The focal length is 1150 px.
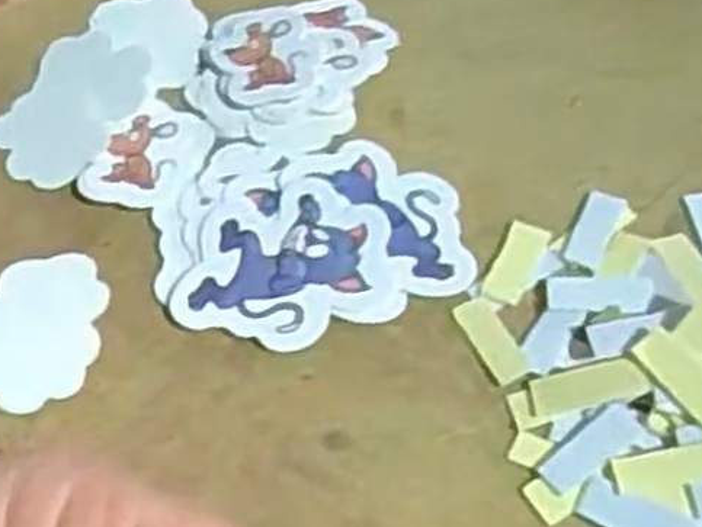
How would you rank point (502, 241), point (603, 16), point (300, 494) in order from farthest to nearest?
point (603, 16), point (502, 241), point (300, 494)

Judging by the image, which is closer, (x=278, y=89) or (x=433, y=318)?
(x=433, y=318)

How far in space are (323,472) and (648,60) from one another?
179mm

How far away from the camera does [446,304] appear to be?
12.75 inches

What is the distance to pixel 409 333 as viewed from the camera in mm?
319

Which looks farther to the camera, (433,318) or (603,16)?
(603,16)

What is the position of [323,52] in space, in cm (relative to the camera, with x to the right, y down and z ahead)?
(-0.9, -6.8, 37.2)

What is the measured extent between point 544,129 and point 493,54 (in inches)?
1.51

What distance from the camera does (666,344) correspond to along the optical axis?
30.1 centimetres

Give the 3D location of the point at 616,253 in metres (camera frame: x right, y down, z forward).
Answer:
(0.076, -0.003, 0.331)

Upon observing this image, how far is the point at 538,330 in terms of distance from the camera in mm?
317

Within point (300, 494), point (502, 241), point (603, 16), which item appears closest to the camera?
point (300, 494)

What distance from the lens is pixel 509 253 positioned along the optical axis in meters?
0.332

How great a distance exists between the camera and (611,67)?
1.244ft

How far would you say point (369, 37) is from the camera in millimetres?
386

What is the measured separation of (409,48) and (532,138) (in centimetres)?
5.5

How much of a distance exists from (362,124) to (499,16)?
69 millimetres

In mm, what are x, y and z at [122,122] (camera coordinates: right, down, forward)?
(-72, -44, 360)

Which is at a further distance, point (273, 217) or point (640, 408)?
point (273, 217)

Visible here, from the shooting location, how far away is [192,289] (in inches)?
12.83

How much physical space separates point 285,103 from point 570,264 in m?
0.102

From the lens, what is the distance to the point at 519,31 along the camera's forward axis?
391mm

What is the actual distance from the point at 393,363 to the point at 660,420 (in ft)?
0.231
